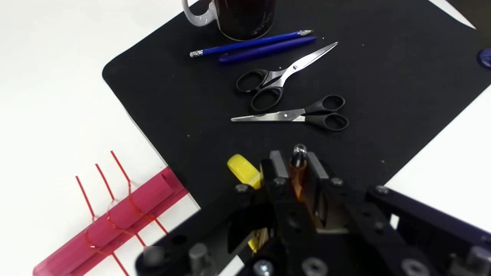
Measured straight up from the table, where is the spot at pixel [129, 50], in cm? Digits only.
0.0
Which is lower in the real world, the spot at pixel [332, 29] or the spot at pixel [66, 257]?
spot at pixel [332, 29]
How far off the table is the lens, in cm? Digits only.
32.2
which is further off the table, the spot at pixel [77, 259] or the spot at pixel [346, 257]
spot at pixel [346, 257]
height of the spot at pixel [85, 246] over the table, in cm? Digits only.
2.5
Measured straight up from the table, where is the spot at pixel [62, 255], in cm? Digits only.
2.2
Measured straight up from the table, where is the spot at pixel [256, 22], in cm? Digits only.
3.5
